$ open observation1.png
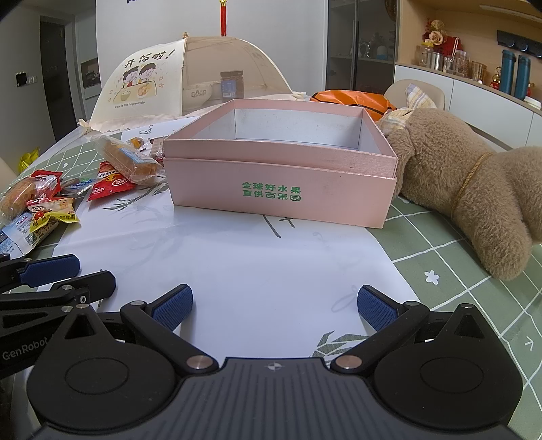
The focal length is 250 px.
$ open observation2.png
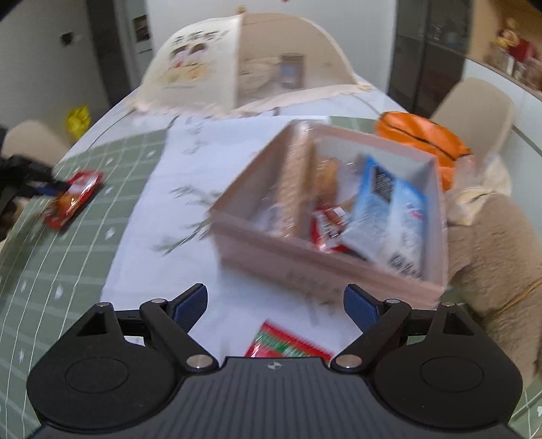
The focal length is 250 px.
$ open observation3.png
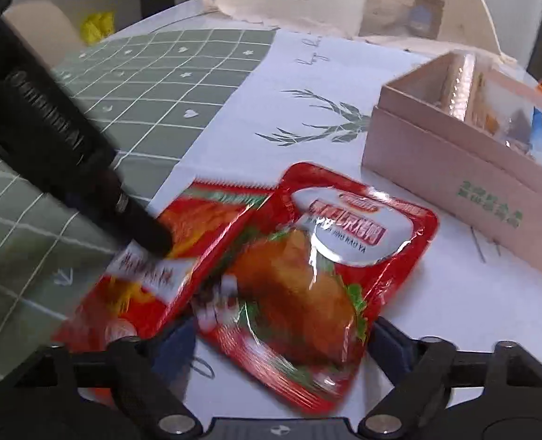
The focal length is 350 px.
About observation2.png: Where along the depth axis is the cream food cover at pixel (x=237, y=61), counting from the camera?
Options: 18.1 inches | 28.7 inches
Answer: 18.1 inches
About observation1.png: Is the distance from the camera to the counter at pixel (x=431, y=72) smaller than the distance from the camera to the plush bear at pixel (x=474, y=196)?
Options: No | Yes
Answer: No
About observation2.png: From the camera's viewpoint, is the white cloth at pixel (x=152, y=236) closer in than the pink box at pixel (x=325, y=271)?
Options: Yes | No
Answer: No
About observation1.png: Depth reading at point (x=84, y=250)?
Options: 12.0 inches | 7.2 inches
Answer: 7.2 inches
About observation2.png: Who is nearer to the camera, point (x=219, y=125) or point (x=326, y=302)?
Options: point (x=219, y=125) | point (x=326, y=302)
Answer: point (x=326, y=302)
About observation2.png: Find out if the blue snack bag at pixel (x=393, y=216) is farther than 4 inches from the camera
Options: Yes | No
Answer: Yes
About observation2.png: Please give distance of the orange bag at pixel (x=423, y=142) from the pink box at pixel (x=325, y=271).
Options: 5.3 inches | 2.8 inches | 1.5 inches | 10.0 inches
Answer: 10.0 inches
